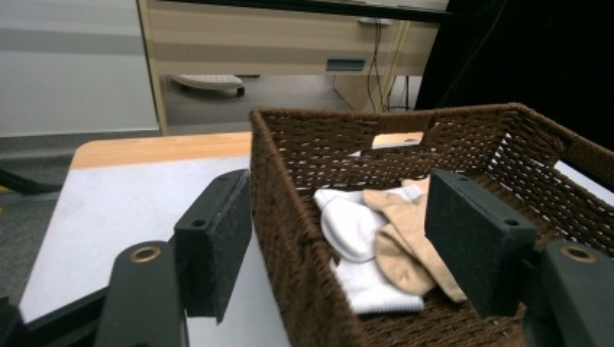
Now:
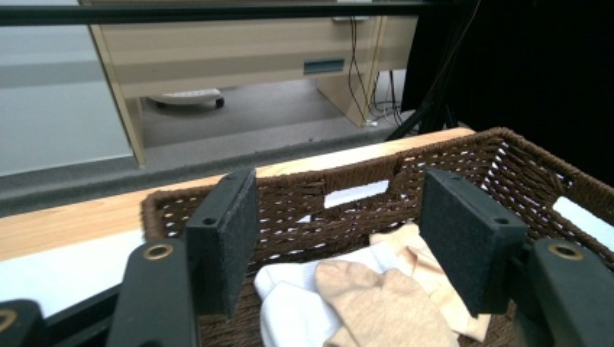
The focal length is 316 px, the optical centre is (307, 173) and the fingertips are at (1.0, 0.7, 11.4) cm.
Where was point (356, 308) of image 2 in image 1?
[399, 213]
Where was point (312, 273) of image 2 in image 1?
[359, 196]
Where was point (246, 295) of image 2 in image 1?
[306, 208]
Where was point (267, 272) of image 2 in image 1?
[322, 193]
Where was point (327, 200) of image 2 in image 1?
[375, 141]
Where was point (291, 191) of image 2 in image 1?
[352, 126]
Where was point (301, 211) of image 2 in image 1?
[355, 146]
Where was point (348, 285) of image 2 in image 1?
[389, 203]
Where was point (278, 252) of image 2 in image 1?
[329, 182]
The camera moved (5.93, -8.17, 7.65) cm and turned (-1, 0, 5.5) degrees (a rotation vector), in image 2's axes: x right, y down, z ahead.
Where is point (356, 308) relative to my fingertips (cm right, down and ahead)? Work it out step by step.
Match in image 1: (399, 213)
Lens distortion: small
With the camera's turn undone = (399, 213) rotated by (1, 0, -5.5) degrees = (402, 198)
Disparity in y = 198 − 308 = -110 px
Pixels from centre = 198 − 173 = 25 px
Depth = (focal length × move down − pixels from centre × move ahead) / disparity = (316 × (-8.17) − 25 × 7.65) / (-110) = (-2581.72 − 191.25) / (-110) = -2772.97 / (-110) = 25.2 cm
Right of the camera = (x − centre x) × depth / focal length = (356 − 307) × 25.2 / 316 = 3.9 cm
Down from the camera = (y − centre y) × depth / focal length = (308 − 173) × 25.2 / 316 = 10.8 cm
Offset = (right, down, depth) − fingertips = (3.9, 10.8, 25.2) − (1.0, 0.7, 11.4) = (2.9, 10.1, 13.8) cm
Between the fingers? no
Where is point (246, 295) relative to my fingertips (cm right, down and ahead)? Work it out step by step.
Match in image 1: (306, 208)
Lens distortion: small
With the camera's turn undone = (306, 208) rotated by (1, 0, -5.5) degrees = (309, 202)
Disparity in y = 202 − 295 = -93 px
Pixels from centre = 202 − 173 = 29 px
Depth = (focal length × move down − pixels from centre × move ahead) / disparity = (316 × (-8.17) − 29 × 7.65) / (-93) = (-2581.72 − 221.85) / (-93) = -2803.57 / (-93) = 30.1 cm
Right of the camera = (x − centre x) × depth / focal length = (246 − 307) × 30.1 / 316 = -5.8 cm
Down from the camera = (y − centre y) × depth / focal length = (295 − 173) × 30.1 / 316 = 11.6 cm
Offset = (right, down, depth) − fingertips = (-5.8, 11.6, 30.1) − (1.0, 0.7, 11.4) = (-6.8, 10.9, 18.7) cm
Between the fingers? no
